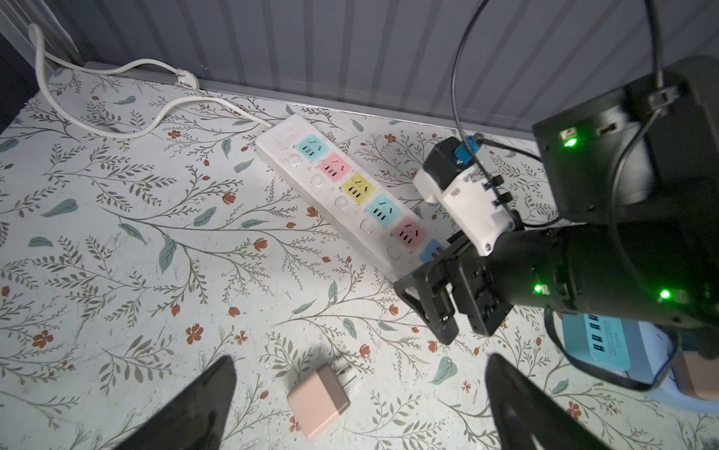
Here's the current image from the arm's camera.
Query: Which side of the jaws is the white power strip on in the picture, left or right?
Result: left
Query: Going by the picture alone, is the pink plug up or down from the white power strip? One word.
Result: down
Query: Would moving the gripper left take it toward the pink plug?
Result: Yes.
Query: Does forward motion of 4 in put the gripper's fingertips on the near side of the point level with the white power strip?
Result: Yes.
